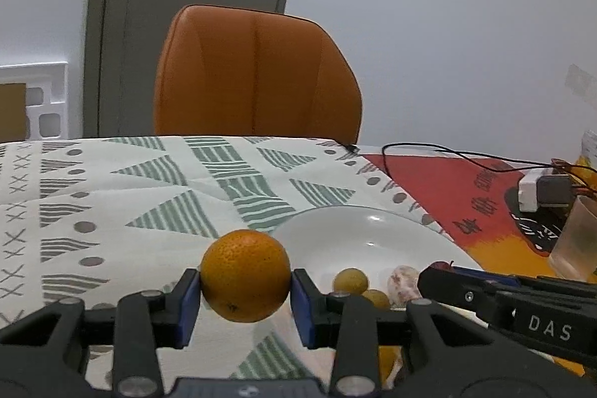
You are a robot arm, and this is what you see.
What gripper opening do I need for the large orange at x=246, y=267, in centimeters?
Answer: 3.6
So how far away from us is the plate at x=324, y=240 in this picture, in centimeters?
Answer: 30.2
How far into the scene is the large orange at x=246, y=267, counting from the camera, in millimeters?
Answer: 140
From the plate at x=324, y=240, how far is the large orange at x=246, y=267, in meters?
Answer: 0.175
